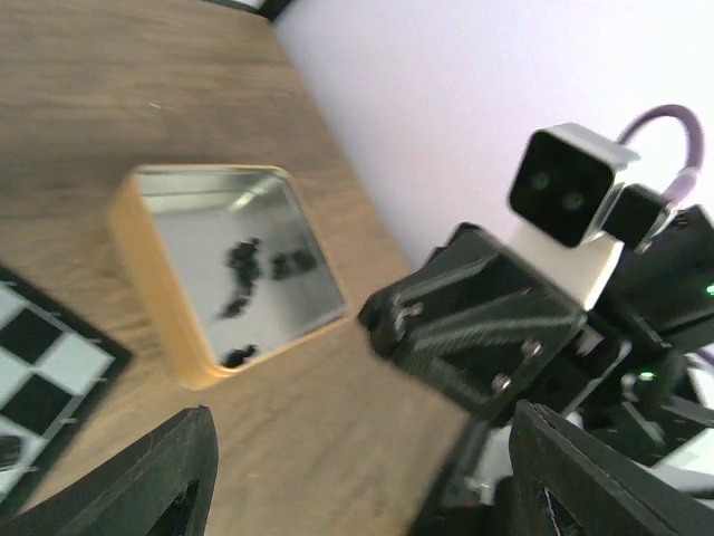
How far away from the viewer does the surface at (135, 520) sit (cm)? 6.3 centimetres.
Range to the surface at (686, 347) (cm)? 24.4 centimetres.
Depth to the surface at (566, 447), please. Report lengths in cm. 7.0 centimetres.
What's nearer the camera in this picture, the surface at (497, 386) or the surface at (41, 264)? The surface at (497, 386).
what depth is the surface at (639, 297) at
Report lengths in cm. 23.6 centimetres.
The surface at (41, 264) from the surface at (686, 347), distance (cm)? 42.7 centimetres.
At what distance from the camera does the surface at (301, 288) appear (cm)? 50.3 centimetres.
